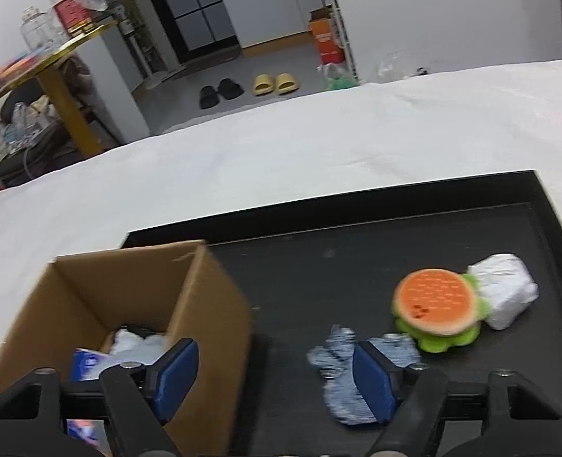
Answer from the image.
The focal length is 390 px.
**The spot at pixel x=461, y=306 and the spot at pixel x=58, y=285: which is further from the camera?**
the spot at pixel x=58, y=285

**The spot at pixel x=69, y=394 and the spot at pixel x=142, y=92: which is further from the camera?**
the spot at pixel x=142, y=92

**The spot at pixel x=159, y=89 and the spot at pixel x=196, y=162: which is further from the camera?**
the spot at pixel x=159, y=89

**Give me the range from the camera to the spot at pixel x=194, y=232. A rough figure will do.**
approximately 404 mm

